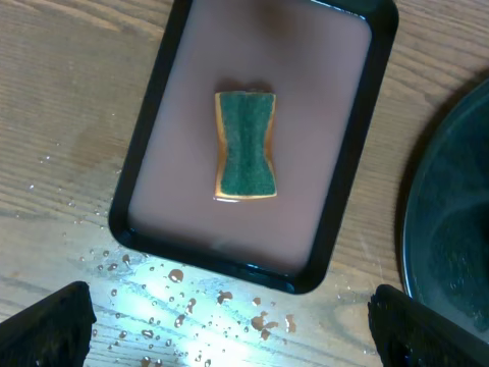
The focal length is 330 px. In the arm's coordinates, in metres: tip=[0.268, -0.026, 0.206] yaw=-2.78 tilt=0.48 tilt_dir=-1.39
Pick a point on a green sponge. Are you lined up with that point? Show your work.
Green sponge: pixel (246, 182)
Where the gripper would land: (209, 224)
Error right in the picture ≈ 0.030 m
Error up in the picture ≈ 0.038 m
Picture right, in the arm's axes = (cos(yaw), sin(yaw)) = (cos(-2.78), sin(-2.78)) = (-0.935, -0.354)
Picture up, in the arm's axes = (-sin(yaw), cos(yaw)) = (0.354, -0.935)
Move = error right × picture right + error up × picture up = 0.030 × (-0.935, -0.354) + 0.038 × (0.354, -0.935) = (-0.015, -0.046) m
Goal = tip + move = (0.268, -0.026) + (-0.015, -0.046) = (0.253, -0.072) m
Length of the move = √((-0.015)² + (-0.046)²) = 0.048 m
Lined up (within 0.02 m)? 0.048 ≥ 0.02, so no
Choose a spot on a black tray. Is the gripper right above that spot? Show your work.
Black tray: pixel (386, 19)
Where the gripper would land: (209, 224)
Error right in the picture ≈ 0.164 m
Error up in the picture ≈ 0.194 m
Picture right, in the arm's axes = (cos(yaw), sin(yaw)) = (cos(-2.78), sin(-2.78)) = (-0.935, -0.354)
Picture up, in the arm's axes = (-sin(yaw), cos(yaw)) = (0.354, -0.935)
Move = error right × picture right + error up × picture up = 0.164 × (-0.935, -0.354) + 0.194 × (0.354, -0.935) = (-0.085, -0.239) m
Goal = tip + move = (0.268, -0.026) + (-0.085, -0.239) = (0.183, -0.265) m
Length of the move = √((-0.085)² + (-0.239)²) = 0.254 m
Lined up (within 0.02 m)? 0.254 ≥ 0.02, so no
